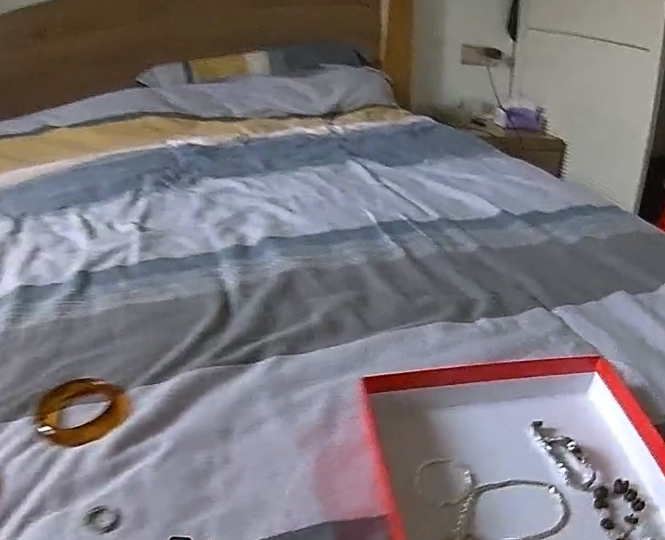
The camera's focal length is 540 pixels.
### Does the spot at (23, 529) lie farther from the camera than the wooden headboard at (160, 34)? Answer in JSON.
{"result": false}

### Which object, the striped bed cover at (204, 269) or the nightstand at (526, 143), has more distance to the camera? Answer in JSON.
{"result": "nightstand"}

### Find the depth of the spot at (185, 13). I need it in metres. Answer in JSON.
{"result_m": 1.621}

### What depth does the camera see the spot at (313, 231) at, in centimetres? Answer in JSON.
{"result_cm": 72.5}

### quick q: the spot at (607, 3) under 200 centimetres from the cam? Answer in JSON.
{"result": true}

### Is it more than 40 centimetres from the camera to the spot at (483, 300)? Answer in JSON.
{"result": true}

